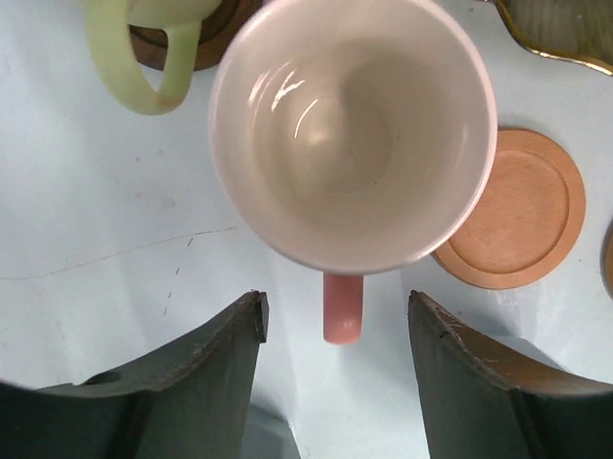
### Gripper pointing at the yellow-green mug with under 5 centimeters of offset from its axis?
No.

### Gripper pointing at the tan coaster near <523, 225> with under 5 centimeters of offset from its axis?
No.

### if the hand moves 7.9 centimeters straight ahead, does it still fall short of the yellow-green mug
Yes.

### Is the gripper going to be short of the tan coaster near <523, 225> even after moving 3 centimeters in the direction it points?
Yes.

